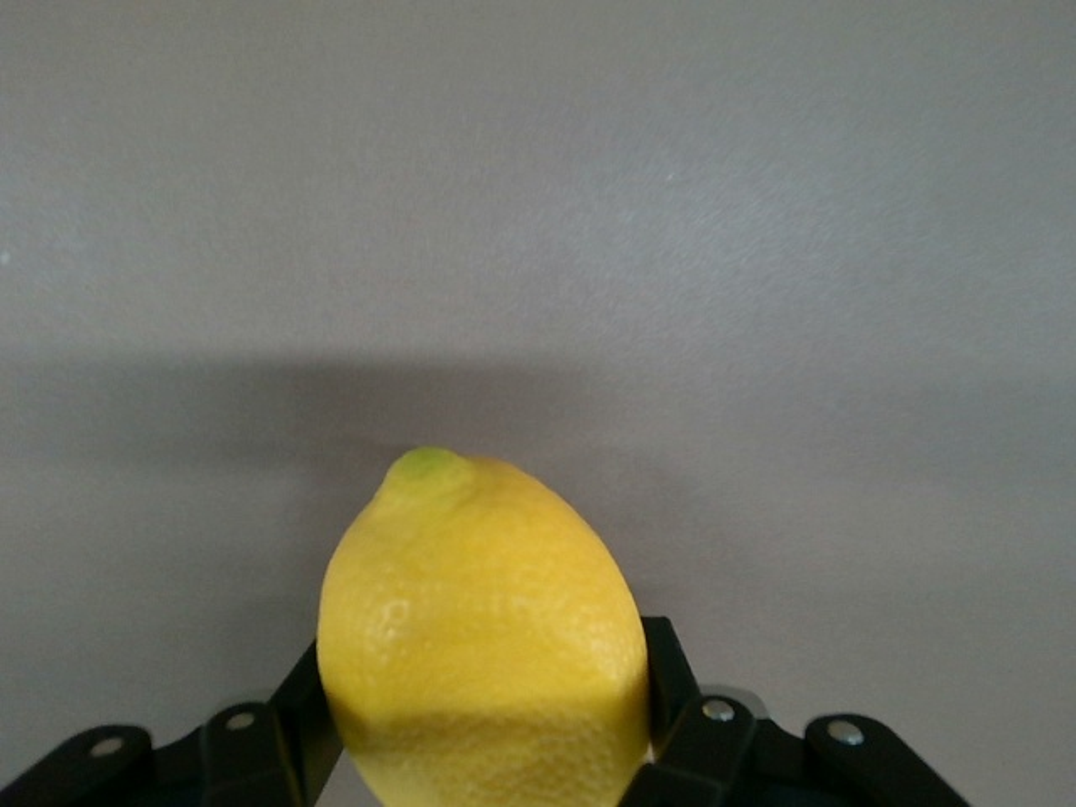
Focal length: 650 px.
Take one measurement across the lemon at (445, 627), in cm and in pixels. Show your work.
Real size ~ 6.2 cm
Endpoints: (318, 627), (641, 627)
Size in pixels = 641 - 318 = 323 px
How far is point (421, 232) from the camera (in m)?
0.171
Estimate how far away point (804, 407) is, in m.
0.181
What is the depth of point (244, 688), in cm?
18.3
